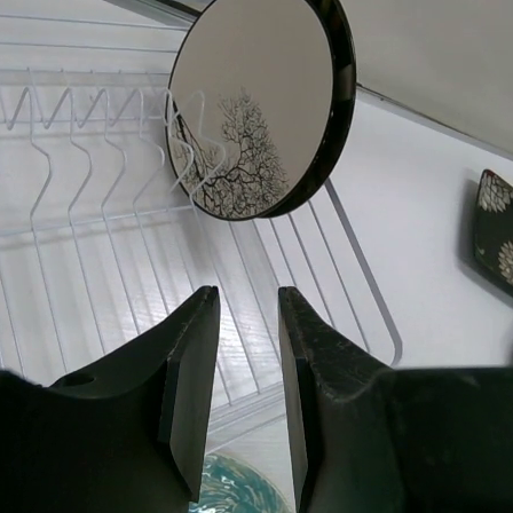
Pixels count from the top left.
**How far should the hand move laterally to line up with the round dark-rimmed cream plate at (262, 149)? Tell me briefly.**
Maybe 0.5 cm to the right.

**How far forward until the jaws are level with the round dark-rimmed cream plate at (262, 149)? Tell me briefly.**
Something like 23.0 cm.

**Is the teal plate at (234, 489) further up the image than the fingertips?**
No.

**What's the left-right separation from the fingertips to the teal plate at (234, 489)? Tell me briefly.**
For the teal plate at (234, 489): 1.9 cm to the left.

